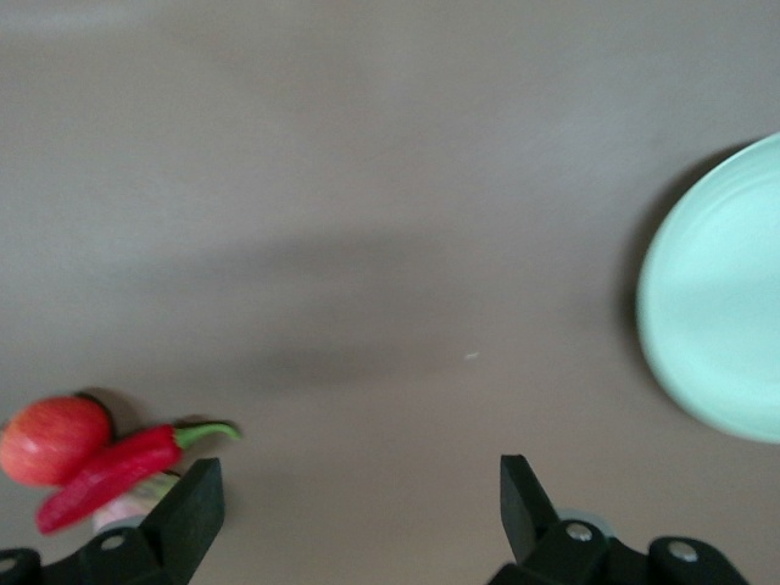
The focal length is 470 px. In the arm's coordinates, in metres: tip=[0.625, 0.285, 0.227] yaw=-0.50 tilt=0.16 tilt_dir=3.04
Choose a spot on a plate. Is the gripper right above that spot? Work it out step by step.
Plate: at (708, 299)
Going straight down, the gripper lands at: (417, 317)
Gap right in the image ~ 0.219 m
Gap up in the image ~ 0.020 m
Image right, in the arm's axes = (cos(yaw), sin(yaw)) = (cos(-0.50), sin(-0.50)) = (0.878, -0.479)
Image up, in the arm's axes = (-sin(yaw), cos(yaw)) = (0.479, 0.878)
Move = gap right * image right + gap up * image up = 0.219 * (0.878, -0.479) + 0.020 * (0.479, 0.878) = (0.202, -0.087) m
Target = tip + move = (0.625, 0.285) + (0.202, -0.087) = (0.827, 0.198) m
Length of the move = sqrt(0.202**2 + (-0.087)**2) = 0.220 m
Lined up (within 0.02 m)? 0.220 >= 0.02, so no
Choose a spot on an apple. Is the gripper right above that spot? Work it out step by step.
Apple: at (50, 439)
Going straight down, the gripper lands at: (417, 317)
Gap right in the image ~ -0.291 m
Gap up in the image ~ -0.092 m
Image right, in the arm's axes = (cos(yaw), sin(yaw)) = (cos(-0.50), sin(-0.50)) = (0.878, -0.479)
Image up, in the arm's axes = (-sin(yaw), cos(yaw)) = (0.479, 0.878)
Move = gap right * image right + gap up * image up = -0.291 * (0.878, -0.479) + (-0.092) * (0.479, 0.878) = (-0.300, 0.059) m
Target = tip + move = (0.625, 0.285) + (-0.300, 0.059) = (0.325, 0.344) m
Length of the move = sqrt((-0.300)**2 + 0.059**2) = 0.306 m
Lined up (within 0.02 m)? 0.306 >= 0.02, so no
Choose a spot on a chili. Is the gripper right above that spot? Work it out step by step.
Chili: at (148, 451)
Going straight down, the gripper lands at: (417, 317)
Gap right in the image ~ -0.221 m
Gap up in the image ~ -0.108 m
Image right, in the arm's axes = (cos(yaw), sin(yaw)) = (cos(-0.50), sin(-0.50)) = (0.878, -0.479)
Image up, in the arm's axes = (-sin(yaw), cos(yaw)) = (0.479, 0.878)
Move = gap right * image right + gap up * image up = -0.221 * (0.878, -0.479) + (-0.108) * (0.479, 0.878) = (-0.246, 0.011) m
Target = tip + move = (0.625, 0.285) + (-0.246, 0.011) = (0.379, 0.296) m
Length of the move = sqrt((-0.246)**2 + 0.011**2) = 0.246 m
Lined up (within 0.02 m)? 0.246 >= 0.02, so no
